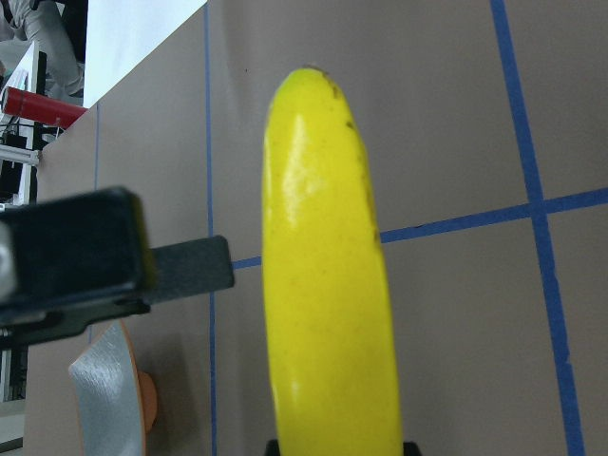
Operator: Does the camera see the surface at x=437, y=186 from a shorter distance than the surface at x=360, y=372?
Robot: No.
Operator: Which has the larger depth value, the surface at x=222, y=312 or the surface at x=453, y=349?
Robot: The surface at x=222, y=312.
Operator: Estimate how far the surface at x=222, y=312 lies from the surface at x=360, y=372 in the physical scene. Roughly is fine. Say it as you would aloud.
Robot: Forty-seven centimetres.
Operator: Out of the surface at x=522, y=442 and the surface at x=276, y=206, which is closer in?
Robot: The surface at x=276, y=206.
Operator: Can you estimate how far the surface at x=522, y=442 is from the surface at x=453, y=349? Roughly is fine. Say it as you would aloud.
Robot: Eight centimetres.
